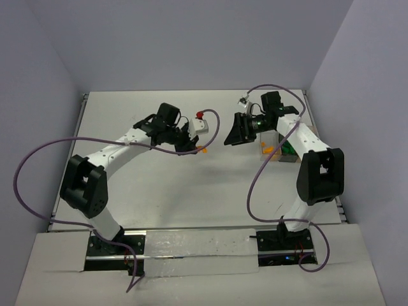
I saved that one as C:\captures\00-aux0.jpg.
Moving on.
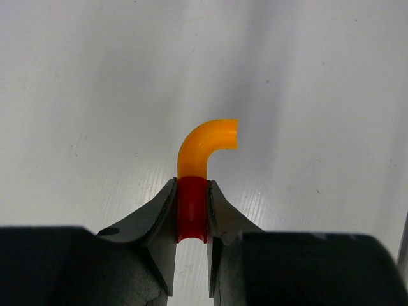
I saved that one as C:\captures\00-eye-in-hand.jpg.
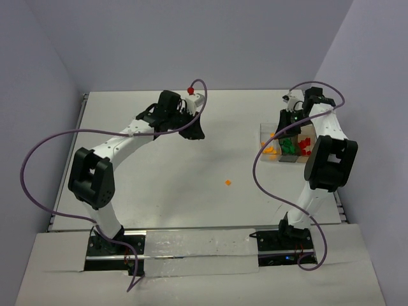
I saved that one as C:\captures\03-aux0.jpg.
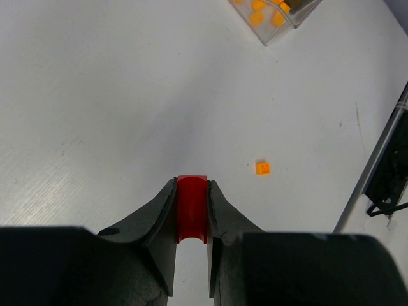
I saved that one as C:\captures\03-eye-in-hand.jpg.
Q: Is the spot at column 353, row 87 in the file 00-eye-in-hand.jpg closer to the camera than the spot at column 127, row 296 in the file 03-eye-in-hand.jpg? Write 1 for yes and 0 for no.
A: 0
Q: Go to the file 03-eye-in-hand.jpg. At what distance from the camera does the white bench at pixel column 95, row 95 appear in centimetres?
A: 27.8
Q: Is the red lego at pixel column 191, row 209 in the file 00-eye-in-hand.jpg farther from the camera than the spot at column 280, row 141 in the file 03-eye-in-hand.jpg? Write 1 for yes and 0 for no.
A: 0
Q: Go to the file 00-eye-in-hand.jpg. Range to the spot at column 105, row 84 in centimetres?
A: 27.5
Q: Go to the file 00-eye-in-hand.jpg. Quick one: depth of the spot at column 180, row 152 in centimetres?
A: 13.3
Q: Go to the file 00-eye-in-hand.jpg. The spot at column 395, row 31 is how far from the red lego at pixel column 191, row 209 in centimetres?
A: 33.4
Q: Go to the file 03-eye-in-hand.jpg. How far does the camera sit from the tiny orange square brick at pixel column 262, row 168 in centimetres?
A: 34.9
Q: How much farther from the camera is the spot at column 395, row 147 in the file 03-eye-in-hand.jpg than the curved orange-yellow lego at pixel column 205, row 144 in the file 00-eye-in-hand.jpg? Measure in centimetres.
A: 32.0
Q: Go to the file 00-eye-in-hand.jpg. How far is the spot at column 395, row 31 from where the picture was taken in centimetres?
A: 28.3
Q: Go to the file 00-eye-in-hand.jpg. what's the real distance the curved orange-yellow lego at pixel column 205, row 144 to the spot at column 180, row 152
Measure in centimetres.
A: 1.4
